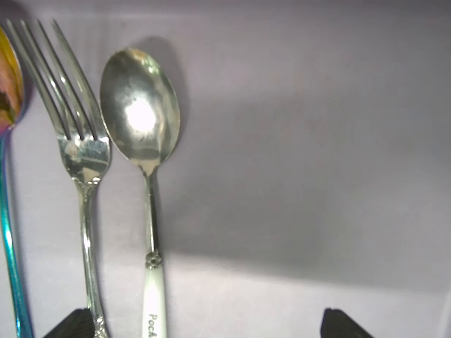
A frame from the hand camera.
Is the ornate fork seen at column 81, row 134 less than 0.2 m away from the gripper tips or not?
yes
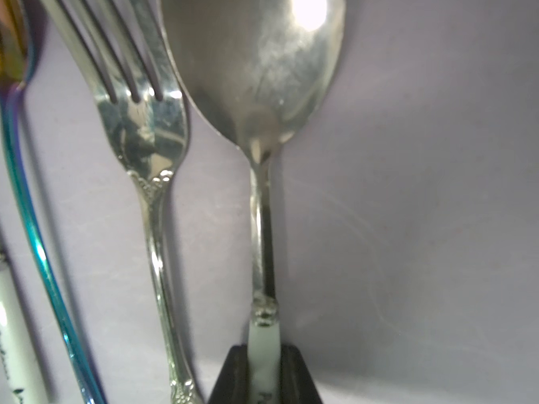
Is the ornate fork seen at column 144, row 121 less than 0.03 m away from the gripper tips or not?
no
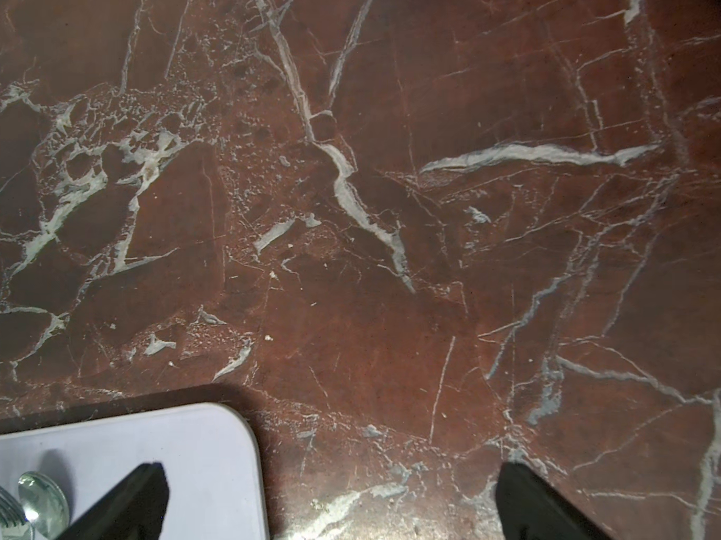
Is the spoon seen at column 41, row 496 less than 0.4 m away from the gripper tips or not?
yes
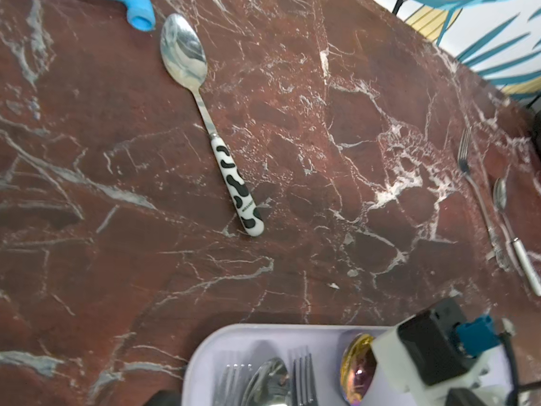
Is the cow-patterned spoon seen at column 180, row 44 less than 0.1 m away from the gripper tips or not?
no
